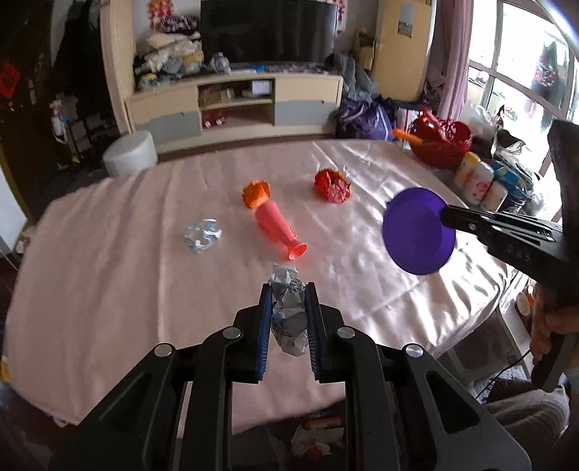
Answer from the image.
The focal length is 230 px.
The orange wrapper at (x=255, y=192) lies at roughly 35.6 centimetres from the camera.
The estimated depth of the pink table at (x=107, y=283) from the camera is 24.2 centimetres.
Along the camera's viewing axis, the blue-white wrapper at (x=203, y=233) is 29.5 centimetres out.
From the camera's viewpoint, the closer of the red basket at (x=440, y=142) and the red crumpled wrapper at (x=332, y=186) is the red crumpled wrapper.
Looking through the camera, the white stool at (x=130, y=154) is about 87.5 centimetres away.
